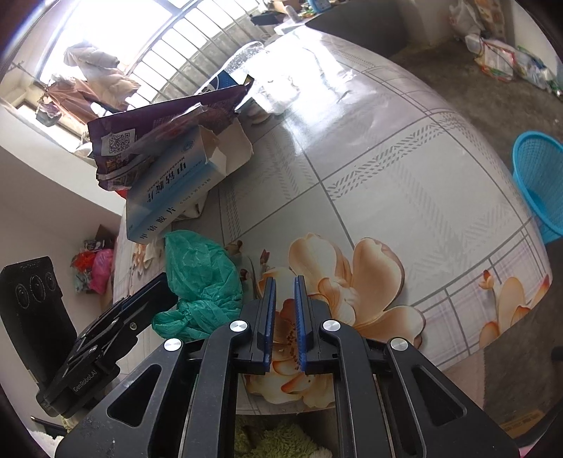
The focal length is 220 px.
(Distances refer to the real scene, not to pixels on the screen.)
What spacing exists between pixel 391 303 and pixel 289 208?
0.312 feet

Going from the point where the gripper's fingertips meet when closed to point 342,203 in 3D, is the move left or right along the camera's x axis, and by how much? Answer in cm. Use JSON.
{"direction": "right", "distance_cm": 3.3}

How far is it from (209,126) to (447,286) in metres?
0.246

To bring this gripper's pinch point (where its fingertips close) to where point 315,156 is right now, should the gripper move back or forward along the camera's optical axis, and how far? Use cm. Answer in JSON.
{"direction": "forward", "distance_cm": 3.2}

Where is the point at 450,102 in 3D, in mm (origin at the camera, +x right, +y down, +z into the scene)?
(621, -495, 536)

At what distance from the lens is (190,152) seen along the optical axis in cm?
18.0

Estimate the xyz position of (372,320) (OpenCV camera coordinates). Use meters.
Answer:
(0.043, 0.045, 0.097)

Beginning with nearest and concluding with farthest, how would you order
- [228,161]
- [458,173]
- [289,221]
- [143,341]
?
[458,173] → [289,221] → [228,161] → [143,341]

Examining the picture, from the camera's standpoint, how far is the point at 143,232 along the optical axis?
0.630 ft

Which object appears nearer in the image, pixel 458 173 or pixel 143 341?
pixel 458 173

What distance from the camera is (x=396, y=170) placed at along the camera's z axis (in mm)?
119

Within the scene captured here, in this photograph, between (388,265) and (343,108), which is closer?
(388,265)

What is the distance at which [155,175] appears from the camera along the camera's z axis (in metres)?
0.193

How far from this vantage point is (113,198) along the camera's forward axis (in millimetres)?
1031

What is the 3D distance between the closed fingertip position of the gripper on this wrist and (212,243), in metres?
0.061

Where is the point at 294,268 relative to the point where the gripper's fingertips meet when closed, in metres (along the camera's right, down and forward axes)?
(0.003, -0.013, 0.006)

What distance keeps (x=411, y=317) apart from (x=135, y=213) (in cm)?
25.3

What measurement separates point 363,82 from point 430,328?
0.682ft

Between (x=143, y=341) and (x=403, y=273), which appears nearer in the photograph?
(x=403, y=273)

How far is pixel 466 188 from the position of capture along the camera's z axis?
0.089 m

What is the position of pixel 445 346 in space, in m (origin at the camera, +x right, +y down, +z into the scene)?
(0.075, 0.054, 0.072)

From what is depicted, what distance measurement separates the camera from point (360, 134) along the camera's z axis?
144 mm

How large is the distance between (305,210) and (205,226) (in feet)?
0.384

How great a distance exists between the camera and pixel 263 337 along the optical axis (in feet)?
0.246

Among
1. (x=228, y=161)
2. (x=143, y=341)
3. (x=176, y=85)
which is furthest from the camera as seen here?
(x=176, y=85)

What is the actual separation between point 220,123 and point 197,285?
0.176m

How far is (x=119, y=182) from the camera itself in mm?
178
